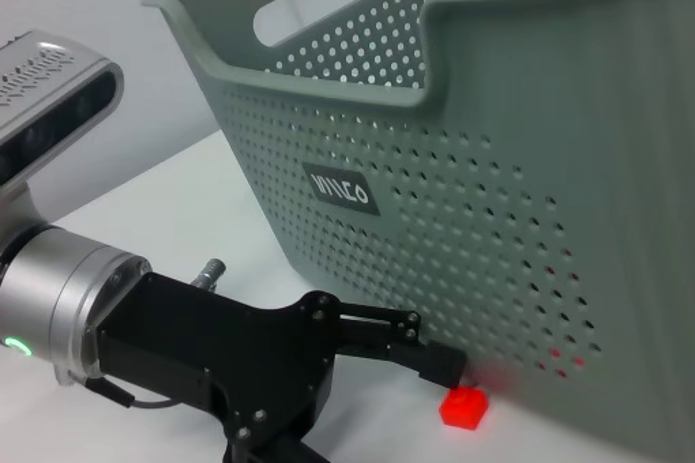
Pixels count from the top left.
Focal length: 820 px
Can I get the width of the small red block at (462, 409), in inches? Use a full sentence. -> The small red block at (462, 409) is approximately 0.7 inches in width.
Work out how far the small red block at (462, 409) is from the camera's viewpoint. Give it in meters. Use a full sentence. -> The distance between the lens and the small red block at (462, 409) is 0.369 meters.
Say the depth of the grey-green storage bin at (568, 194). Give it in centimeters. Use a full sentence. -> In this image, the depth of the grey-green storage bin at (568, 194) is roughly 25.6 centimeters.
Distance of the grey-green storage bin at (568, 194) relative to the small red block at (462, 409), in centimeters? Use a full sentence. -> Taking depth into account, the small red block at (462, 409) and the grey-green storage bin at (568, 194) are 14.9 centimeters apart.
